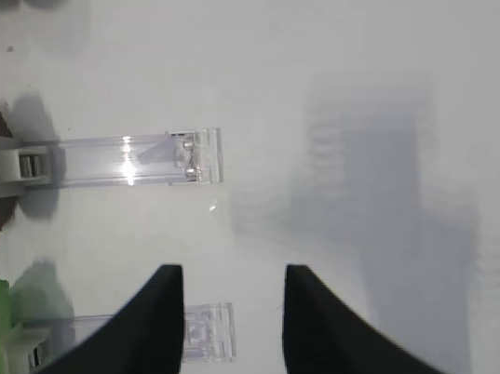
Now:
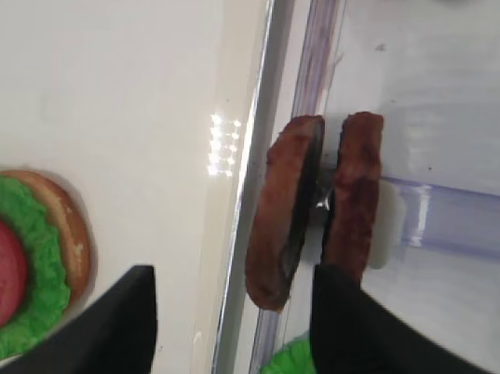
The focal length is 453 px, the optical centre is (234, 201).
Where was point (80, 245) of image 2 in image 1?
out of view
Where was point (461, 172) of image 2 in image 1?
[91, 126]
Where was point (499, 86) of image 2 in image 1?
[97, 60]
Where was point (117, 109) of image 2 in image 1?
out of view
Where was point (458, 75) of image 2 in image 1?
[68, 58]
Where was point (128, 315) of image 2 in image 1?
on the gripper
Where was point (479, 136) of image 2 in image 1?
[95, 98]
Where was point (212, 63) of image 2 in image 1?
out of view
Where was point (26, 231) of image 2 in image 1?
out of view
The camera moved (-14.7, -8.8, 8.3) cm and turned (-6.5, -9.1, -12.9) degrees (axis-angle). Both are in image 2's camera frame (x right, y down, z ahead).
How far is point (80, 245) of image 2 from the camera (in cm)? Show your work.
Match in image 1: out of view, so can't triangulate
Depth ≈ 27.5 cm
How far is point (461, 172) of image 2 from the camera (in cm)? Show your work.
Match in image 1: (91, 126)
Lens distortion: small
Corrected for the turn = (91, 126) rotated by (6.5, 9.1, 12.9) degrees = (189, 54)
Parallax in x = 189 − 461 = -272 px
Pixels from centre = 189 − 234 = -45 px
Depth = (focal length × move right − pixels from centre × move ahead) ÷ parallax = (453 × (-14.7) − (-45) × 8.3) ÷ (-272) = (-6659.1 − (-373.5)) ÷ (-272) = -6285.6 ÷ (-272) = 23.1 cm
